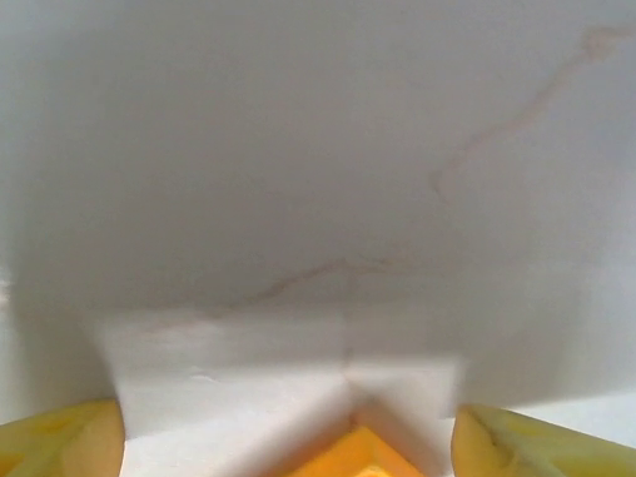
Find the real distance, not the image one, between pixel 483,76 and pixel 440,313. (Unit: millimetres) Leave out the unit. 40
Compute the depth of pixel 354,257 in camera coordinates. (Unit: millimetres) Leave out the unit. 82
distance camera pixel 343,329
(Unit: millimetres) Leave out the unit. 88
I'd like the distance from the camera to pixel 483,76. (Unit: millimetres) Leave out the unit. 73
If I'm looking through this camera, how far away is pixel 357,163 in millimetres? Leave out the unit. 75
